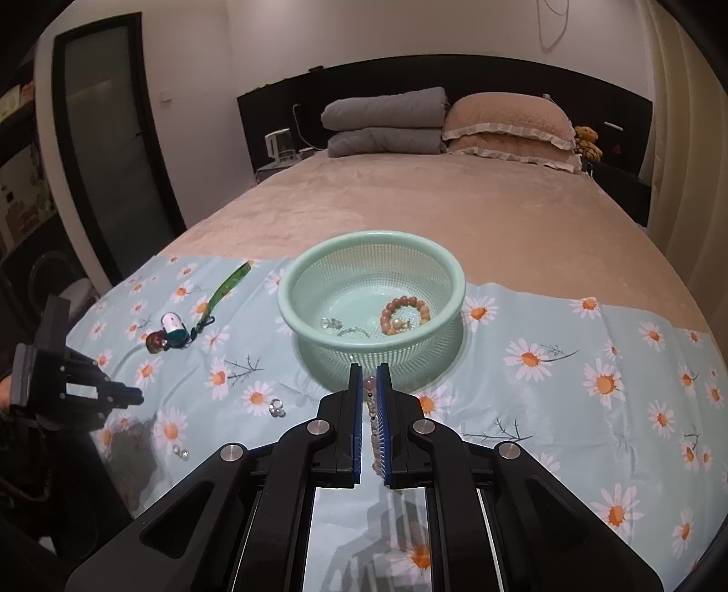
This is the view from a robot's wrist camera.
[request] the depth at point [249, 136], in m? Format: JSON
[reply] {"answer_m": 1.937}
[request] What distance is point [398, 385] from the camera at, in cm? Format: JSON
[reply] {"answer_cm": 28.7}
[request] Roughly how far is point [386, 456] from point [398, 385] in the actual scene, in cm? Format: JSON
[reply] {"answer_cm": 22.3}
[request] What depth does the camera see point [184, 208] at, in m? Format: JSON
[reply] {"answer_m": 1.642}
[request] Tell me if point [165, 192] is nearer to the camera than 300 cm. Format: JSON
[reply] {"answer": true}
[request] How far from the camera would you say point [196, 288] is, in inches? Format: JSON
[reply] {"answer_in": 19.3}
